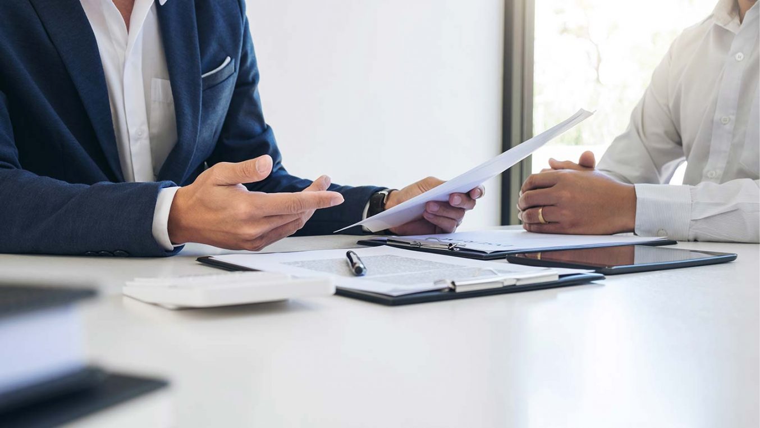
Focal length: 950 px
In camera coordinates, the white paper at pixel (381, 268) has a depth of 0.892 m.
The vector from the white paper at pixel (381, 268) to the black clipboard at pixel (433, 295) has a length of 0.149 m.
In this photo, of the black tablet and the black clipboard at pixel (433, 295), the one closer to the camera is the black clipboard.
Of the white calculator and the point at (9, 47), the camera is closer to the white calculator.
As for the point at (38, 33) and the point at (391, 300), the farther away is the point at (38, 33).
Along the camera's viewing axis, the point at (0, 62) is 1.189 m out.
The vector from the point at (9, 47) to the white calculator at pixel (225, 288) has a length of 0.681 m.
